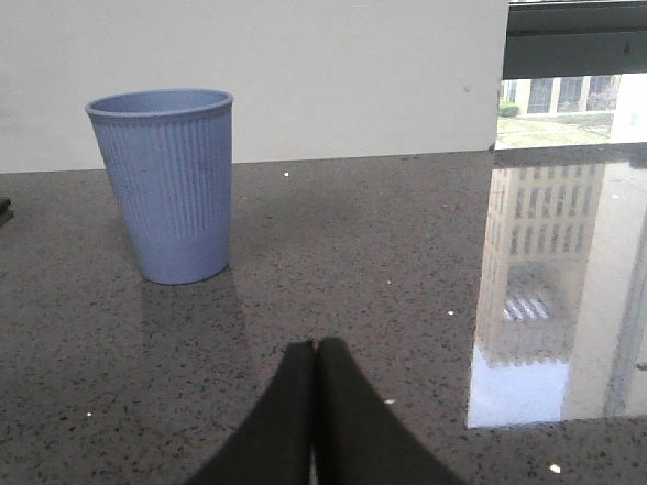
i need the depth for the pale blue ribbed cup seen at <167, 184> It's about 29.3cm away.
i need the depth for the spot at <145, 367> It's about 25.8cm away.
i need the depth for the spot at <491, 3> It's about 51.5cm away.
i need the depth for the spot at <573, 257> It's about 34.9cm away.
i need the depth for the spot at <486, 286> It's about 31.9cm away.
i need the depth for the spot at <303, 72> It's about 53.4cm away.
